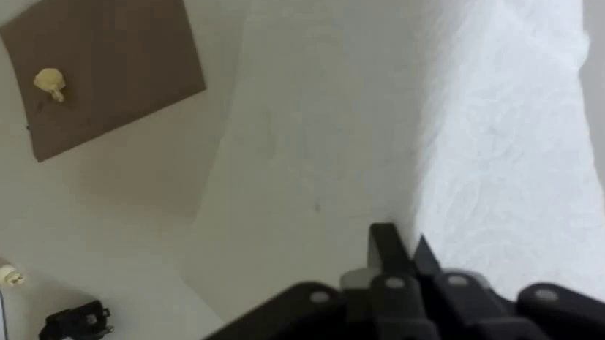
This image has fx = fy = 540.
Query: How far does the brown square at [115, 46] lie from the point of view of this shot (inches)?
Result: 14.4
Query: How far back from the lens is the black plug at [80, 322] (inches)?
Result: 14.6
Query: Tell me the distance from the camera to the surface at [54, 237]. In inches, please.
Result: 15.9
